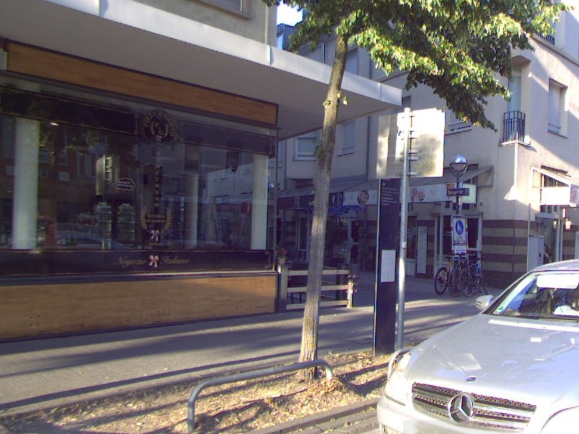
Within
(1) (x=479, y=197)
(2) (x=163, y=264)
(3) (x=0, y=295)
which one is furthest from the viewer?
(1) (x=479, y=197)

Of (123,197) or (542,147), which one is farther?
(123,197)

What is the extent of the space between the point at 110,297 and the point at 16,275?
1256mm

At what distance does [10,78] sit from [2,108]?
2.00ft

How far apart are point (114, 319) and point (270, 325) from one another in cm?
228

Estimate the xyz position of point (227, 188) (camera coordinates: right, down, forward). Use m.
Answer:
(-2.00, -0.91, 20.27)

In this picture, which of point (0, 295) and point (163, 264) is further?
point (163, 264)

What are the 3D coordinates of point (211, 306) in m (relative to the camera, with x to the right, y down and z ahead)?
(-1.23, 1.41, 9.82)

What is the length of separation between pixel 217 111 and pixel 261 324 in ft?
11.2

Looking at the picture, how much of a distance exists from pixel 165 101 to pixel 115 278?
263 centimetres

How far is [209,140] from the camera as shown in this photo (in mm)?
9747

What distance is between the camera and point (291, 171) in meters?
28.8

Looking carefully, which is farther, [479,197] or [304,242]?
[304,242]

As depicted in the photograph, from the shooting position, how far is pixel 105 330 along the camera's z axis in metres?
8.71

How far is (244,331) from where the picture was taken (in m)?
8.83

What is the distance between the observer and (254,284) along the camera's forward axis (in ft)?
34.0

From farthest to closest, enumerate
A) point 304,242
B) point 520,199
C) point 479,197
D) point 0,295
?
1. point 304,242
2. point 479,197
3. point 520,199
4. point 0,295

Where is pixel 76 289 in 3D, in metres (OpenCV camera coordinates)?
(-2.83, 0.95, 8.46)

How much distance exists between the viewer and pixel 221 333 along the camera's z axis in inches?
344

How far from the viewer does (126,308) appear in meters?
8.93

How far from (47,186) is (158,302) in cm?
1031

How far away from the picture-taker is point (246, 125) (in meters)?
11.0

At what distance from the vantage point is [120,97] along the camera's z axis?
354 inches
